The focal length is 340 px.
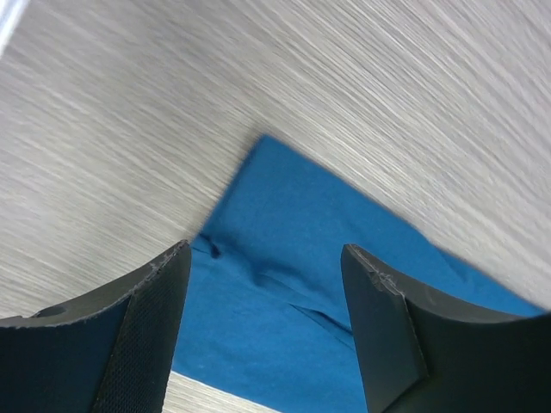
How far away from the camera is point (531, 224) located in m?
0.312

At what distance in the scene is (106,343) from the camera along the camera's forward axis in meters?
0.071

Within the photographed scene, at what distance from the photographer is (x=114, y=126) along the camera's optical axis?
0.234 meters

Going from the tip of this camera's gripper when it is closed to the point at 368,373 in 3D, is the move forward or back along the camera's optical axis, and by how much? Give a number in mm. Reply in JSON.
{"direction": "back", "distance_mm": 38}

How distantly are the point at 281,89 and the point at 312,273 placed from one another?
0.151 m

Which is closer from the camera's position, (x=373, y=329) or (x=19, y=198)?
(x=373, y=329)

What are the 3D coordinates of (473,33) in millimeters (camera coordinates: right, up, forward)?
(150, 133, 255)

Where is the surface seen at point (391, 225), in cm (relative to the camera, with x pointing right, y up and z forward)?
(9.8, -1.5, 28.9)

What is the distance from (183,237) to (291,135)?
11.4 centimetres

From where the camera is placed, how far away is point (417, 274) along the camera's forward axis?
30.7 cm

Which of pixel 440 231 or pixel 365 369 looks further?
pixel 440 231

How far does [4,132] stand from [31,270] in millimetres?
102

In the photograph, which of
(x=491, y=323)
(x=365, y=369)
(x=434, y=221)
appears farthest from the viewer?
(x=434, y=221)

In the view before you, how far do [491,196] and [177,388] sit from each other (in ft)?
1.076

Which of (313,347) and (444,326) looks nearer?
(444,326)

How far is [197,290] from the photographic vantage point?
27.7 centimetres

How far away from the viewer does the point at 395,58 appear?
25.1cm

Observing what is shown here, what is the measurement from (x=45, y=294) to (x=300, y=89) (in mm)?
250

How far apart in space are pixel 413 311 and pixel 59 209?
25.2cm

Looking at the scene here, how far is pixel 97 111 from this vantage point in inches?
9.03

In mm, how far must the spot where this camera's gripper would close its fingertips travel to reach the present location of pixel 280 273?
140

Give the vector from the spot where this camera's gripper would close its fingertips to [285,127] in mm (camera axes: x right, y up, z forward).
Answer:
(10, 78, 103)

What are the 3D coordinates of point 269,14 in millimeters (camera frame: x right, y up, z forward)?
(-5, 133, 230)

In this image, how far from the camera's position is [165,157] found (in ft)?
0.804

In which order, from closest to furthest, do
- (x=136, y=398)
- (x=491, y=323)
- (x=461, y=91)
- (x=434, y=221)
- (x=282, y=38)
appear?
(x=491, y=323) → (x=136, y=398) → (x=282, y=38) → (x=461, y=91) → (x=434, y=221)

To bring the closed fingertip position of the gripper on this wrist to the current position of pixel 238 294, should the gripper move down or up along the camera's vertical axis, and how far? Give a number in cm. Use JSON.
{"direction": "down", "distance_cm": 5.4}

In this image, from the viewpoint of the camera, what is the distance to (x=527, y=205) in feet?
1.002
